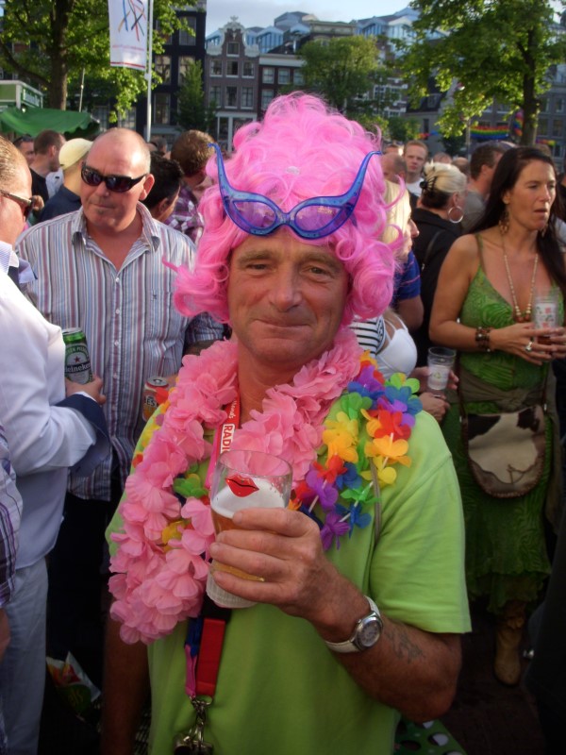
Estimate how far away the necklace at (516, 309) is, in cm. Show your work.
Endpoints: (502, 235), (527, 321)
Physical size ≈ 25.9 cm
Size in the image = √((527 - 502)² + (321 - 235)²) = 90 px
Focal length ≈ 830 px
Depth = focal length · physical size / size in the image = 830 · 25.9 / 90 = 238.9 cm
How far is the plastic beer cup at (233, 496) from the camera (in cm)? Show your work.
Endpoints: (258, 452), (224, 608)
Physical size ≈ 16.1 cm
Size in the image = √((258 - 224)² + (608 - 452)²) = 160 px
Depth = focal length · physical size / size in the image = 830 · 16.1 / 160 = 83.5 cm
